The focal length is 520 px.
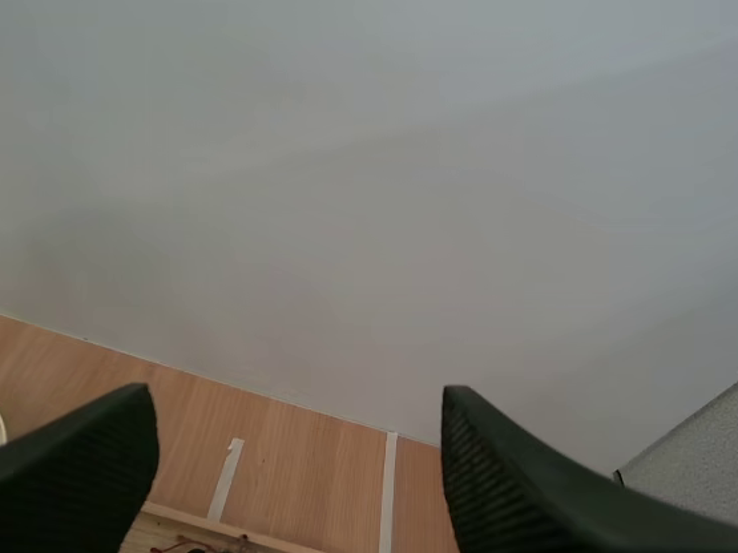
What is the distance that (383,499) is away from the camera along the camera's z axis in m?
0.531

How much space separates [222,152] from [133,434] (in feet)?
0.990

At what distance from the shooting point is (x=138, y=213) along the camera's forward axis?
418 millimetres

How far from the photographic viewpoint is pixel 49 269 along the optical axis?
0.474m

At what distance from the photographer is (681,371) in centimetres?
48.5

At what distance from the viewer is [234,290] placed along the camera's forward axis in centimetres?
46.7

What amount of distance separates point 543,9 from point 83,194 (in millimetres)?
364

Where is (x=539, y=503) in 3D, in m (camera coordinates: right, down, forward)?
(0.022, 0.030, 0.068)

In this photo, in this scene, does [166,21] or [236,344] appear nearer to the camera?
[166,21]

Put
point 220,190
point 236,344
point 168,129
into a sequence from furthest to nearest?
point 236,344
point 220,190
point 168,129

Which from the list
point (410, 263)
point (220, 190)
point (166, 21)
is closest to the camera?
point (166, 21)

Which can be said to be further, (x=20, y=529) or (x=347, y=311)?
(x=347, y=311)

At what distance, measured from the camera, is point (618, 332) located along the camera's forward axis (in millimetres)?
458

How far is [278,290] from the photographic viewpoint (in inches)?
18.17

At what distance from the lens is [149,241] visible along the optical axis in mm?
438

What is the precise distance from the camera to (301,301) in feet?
1.530

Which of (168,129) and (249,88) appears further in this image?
(168,129)

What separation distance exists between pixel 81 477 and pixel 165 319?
444 mm

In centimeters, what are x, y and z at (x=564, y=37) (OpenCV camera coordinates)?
(11.5, -14.1, 30.1)

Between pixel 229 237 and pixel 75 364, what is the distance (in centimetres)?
23.9

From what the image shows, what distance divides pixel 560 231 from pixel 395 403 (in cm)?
26.1

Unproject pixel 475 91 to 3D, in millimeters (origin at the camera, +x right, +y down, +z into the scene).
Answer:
(67, -118, 326)

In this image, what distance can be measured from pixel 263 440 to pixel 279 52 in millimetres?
379
